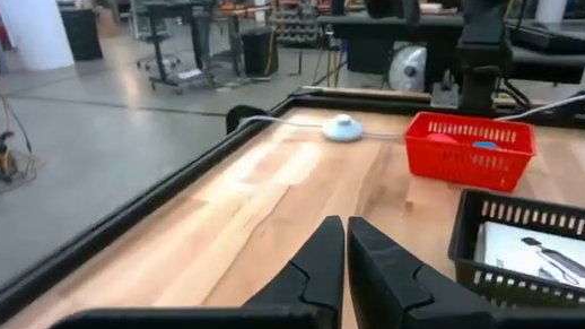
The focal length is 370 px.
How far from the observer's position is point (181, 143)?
9.205 ft

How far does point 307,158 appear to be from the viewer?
19.69 inches

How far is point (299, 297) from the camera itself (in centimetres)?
6.0

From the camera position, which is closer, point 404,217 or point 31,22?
point 404,217

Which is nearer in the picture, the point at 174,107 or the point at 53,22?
the point at 174,107

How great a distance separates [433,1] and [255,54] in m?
4.070

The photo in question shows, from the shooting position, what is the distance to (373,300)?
0.075 m

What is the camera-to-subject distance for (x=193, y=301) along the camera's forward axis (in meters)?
0.287

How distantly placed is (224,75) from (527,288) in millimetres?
4417

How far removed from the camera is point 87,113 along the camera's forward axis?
3546 mm

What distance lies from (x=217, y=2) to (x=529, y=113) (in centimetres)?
427.5

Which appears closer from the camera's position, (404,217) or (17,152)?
(404,217)

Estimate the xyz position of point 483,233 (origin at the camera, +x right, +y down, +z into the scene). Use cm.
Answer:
(16.8, 6.1, 31.0)

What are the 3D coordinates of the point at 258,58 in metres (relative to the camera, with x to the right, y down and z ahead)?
(-0.395, -1.235, 4.303)

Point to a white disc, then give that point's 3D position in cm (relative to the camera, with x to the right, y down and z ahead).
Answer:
(343,129), at (8.0, -5.4, 56.5)

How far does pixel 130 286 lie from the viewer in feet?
1.004

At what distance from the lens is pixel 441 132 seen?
1.726ft

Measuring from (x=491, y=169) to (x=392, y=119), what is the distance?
226mm
